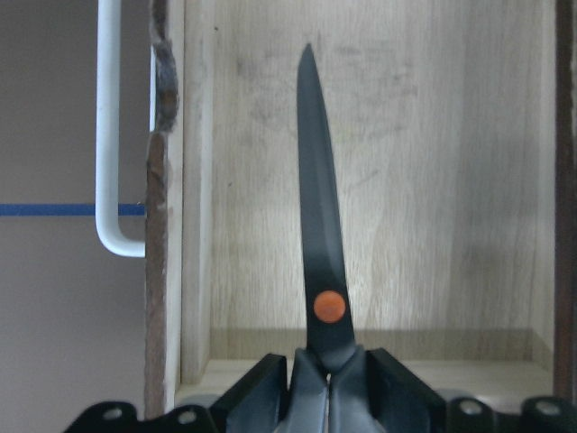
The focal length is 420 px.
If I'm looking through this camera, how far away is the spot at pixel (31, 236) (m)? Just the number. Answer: 0.346
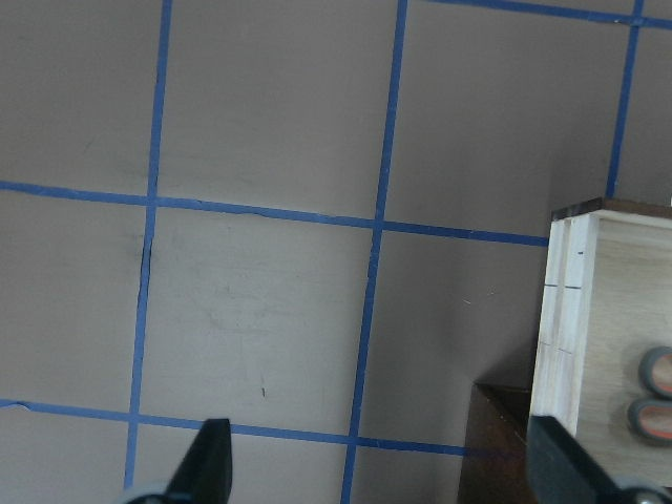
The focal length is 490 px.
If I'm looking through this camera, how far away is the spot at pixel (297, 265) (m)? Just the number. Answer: 0.523
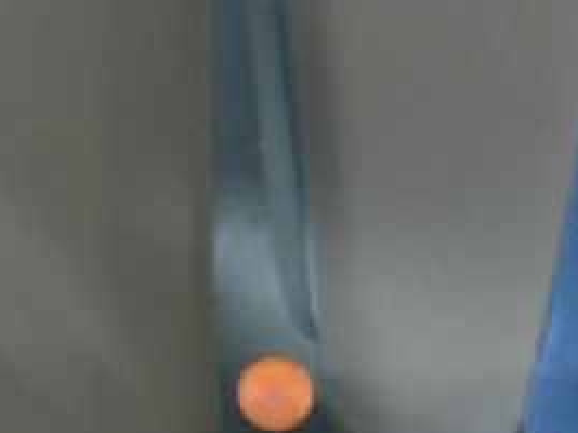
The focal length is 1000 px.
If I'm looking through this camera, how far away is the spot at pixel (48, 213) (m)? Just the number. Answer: 0.137
